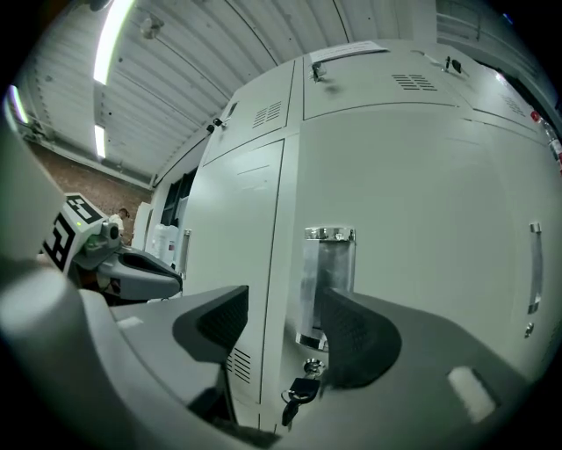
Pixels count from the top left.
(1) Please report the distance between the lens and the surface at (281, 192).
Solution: About 165 millimeters.
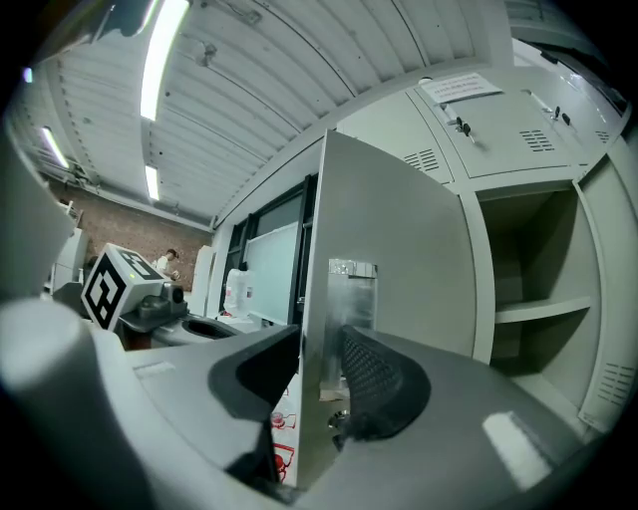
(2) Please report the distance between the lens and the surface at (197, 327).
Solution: About 133 millimeters.
